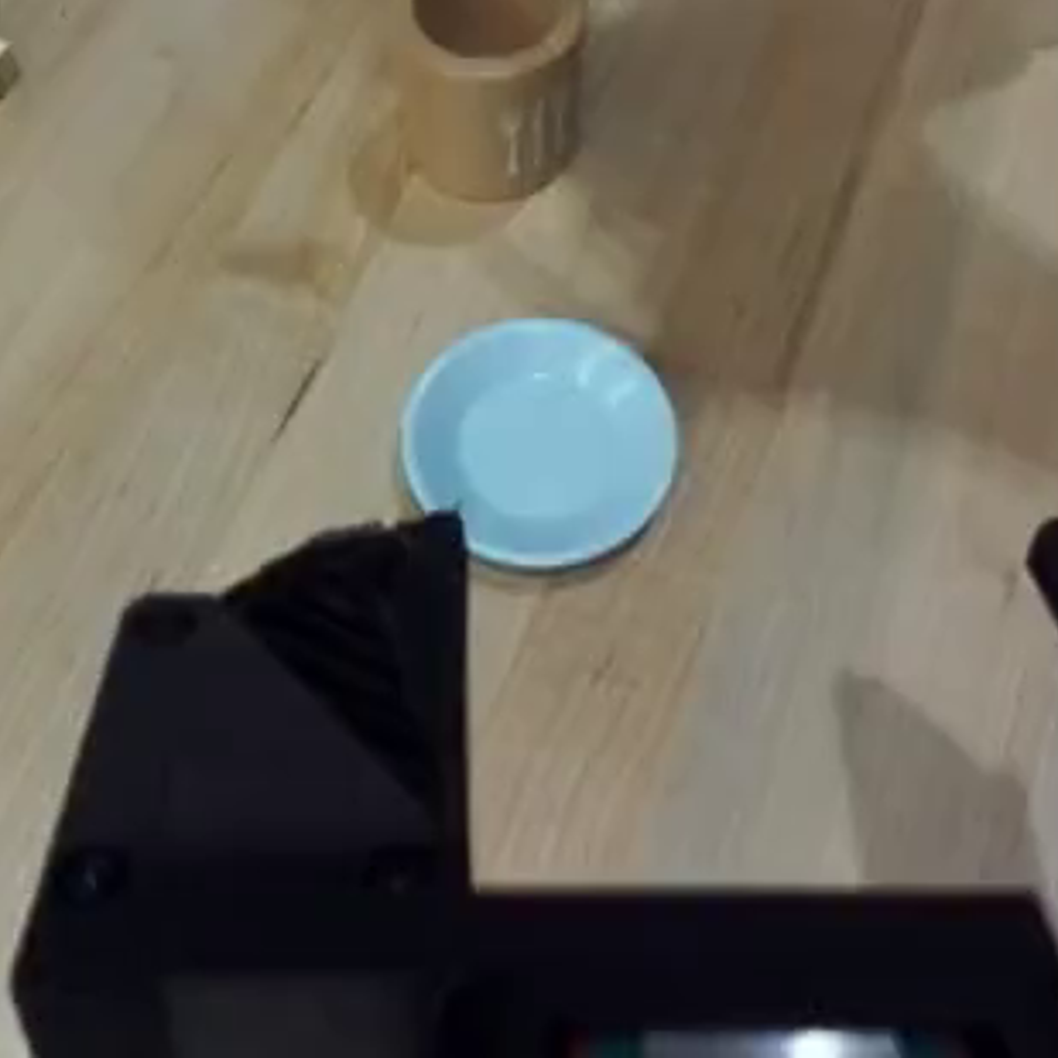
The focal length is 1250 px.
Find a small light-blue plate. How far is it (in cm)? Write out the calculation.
Position in the image: (542, 443)
Edges: (398, 445), (676, 445)
Size in pixels = 676 − 398 = 278 px
Physical size ≈ 7.9 cm
Distance from the camera = focal length × physical size ÷ size in pixels = 1250 × 7.9 ÷ 278 = 35.5 cm
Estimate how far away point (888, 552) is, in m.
0.349
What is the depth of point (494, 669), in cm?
33.7
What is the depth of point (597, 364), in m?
0.369
